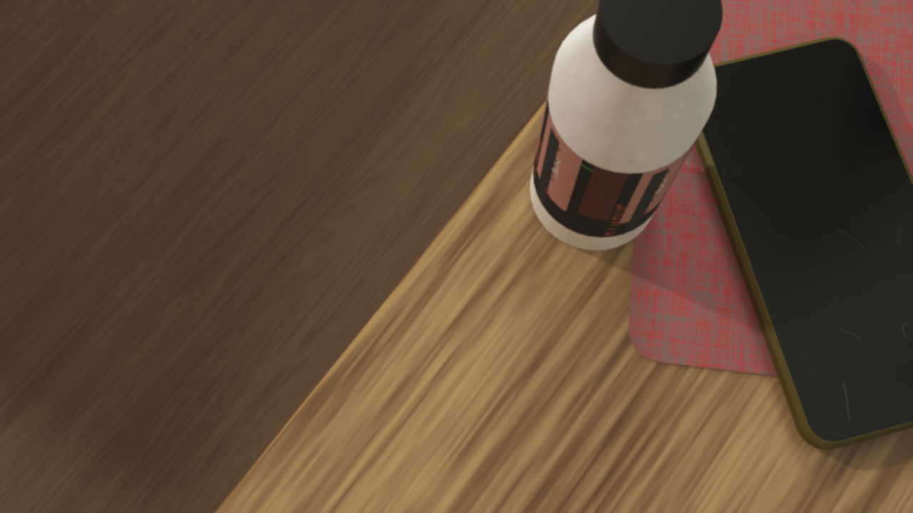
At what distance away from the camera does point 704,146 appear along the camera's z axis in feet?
1.172

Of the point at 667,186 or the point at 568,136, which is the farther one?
the point at 667,186

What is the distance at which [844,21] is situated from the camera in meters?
0.381

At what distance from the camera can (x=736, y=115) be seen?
0.360 m

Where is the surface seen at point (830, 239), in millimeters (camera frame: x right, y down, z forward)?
(130, -6, 346)

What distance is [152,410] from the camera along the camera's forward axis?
1.003 m

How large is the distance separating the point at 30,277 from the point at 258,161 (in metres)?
0.266

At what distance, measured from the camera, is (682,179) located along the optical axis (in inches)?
14.23

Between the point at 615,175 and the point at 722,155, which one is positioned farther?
the point at 722,155

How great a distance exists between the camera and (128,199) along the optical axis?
1.069m

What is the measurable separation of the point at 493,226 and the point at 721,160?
85 millimetres

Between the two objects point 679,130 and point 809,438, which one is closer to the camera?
point 679,130

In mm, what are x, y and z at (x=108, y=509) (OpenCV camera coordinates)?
(-341, 248, 974)

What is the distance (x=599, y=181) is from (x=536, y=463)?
0.101 meters

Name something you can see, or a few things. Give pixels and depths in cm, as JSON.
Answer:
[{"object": "bottle", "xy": [623, 117], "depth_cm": 26.1}]

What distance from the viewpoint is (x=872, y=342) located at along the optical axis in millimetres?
336

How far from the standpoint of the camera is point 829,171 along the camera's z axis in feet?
1.160
